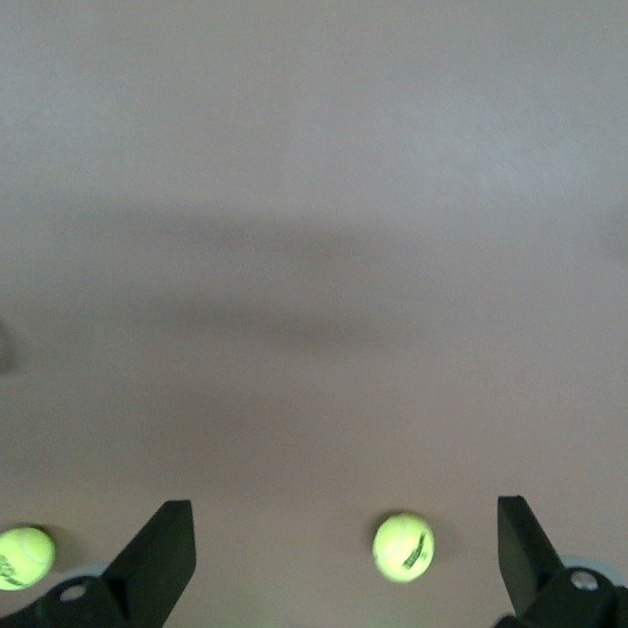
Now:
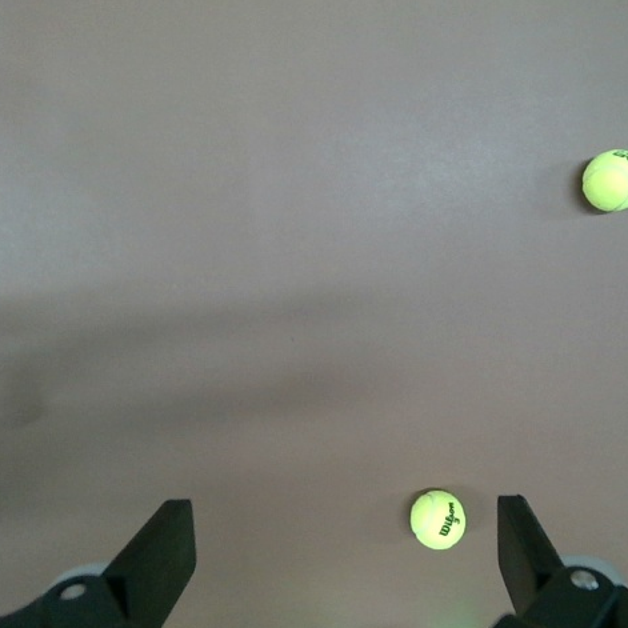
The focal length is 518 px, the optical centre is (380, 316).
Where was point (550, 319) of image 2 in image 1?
[582, 368]
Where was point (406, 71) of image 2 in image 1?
[499, 49]
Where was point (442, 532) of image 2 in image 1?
[404, 565]
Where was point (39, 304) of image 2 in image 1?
[27, 212]
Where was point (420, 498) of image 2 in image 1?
[391, 518]
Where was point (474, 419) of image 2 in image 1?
[469, 452]
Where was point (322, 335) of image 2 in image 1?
[328, 323]
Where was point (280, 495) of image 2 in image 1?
[243, 478]
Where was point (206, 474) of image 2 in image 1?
[169, 436]
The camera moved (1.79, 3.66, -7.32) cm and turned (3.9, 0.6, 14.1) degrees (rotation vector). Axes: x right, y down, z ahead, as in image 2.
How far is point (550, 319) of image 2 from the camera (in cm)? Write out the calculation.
In image 1: (582, 368)
Lens distortion: small
Corrected for the turn = (582, 368) rotated by (-3.9, -0.6, -14.1) degrees = (588, 353)
Shift in x = 588 - 550 = 38 px
Pixels from centre = 588 - 380 = 208 px
Depth = (focal length · move right - pixels from centre · move ahead) / shift = (518 · 1.79 - 208 · (-7.32)) / 38 = (927.22 - (-1522.56)) / 38 = 2449.78 / 38 = 64.5 cm
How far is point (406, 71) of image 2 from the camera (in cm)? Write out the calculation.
In image 1: (499, 49)
Lens distortion: small
Corrected for the turn = (499, 49) rotated by (-3.9, -0.6, -14.1) degrees = (428, 73)
Shift in x = 428 - 406 = 22 px
Pixels from centre = 428 - 380 = 48 px
Depth = (focal length · move right - pixels from centre · move ahead) / shift = (518 · 1.79 - 48 · (-7.32)) / 22 = (927.22 - (-351.36)) / 22 = 1278.58 / 22 = 58.1 cm
